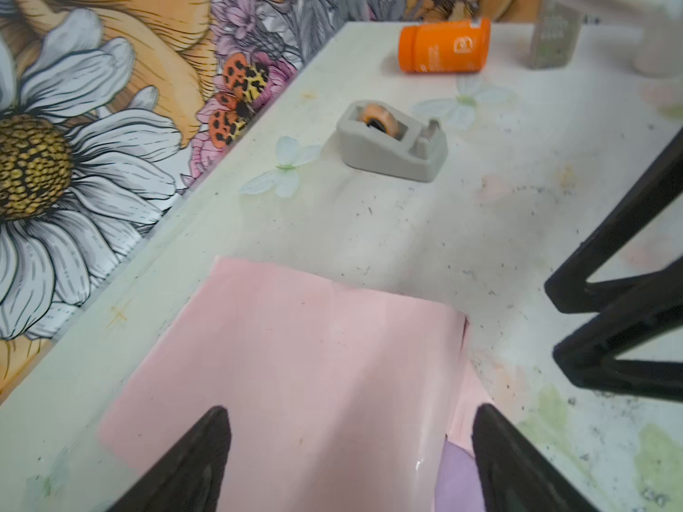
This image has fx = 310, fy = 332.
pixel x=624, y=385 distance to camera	3.8 in
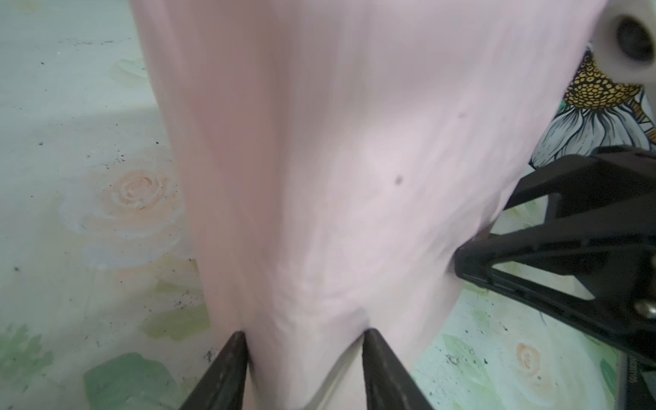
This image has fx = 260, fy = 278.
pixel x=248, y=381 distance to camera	3.6 in
